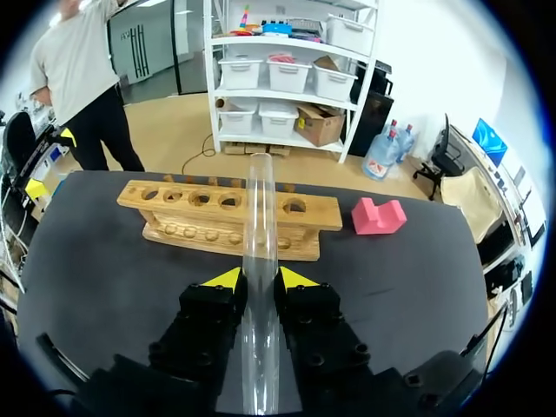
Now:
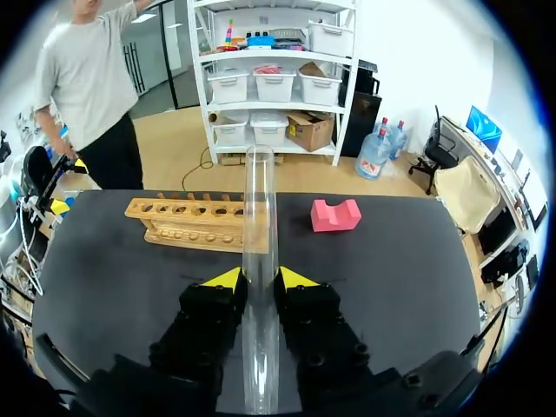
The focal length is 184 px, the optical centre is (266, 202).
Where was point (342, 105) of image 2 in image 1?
[355, 102]
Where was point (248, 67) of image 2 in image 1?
[261, 54]
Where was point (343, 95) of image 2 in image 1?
[356, 92]
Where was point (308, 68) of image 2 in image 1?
[323, 61]
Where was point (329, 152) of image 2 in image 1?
[336, 149]
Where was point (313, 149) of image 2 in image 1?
[320, 145]
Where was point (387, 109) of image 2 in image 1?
[397, 112]
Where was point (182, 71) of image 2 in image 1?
[189, 58]
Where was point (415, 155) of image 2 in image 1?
[420, 160]
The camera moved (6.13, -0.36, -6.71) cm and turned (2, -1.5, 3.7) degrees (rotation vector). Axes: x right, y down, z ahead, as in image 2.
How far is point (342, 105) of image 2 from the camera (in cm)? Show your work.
Match in image 1: (355, 102)
Lens distortion: too large to triangulate
Depth by eye ≈ 126.1 cm
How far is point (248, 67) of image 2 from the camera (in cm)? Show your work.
Match in image 1: (261, 54)
Lens distortion: too large to triangulate
Depth by eye ≈ 136.0 cm
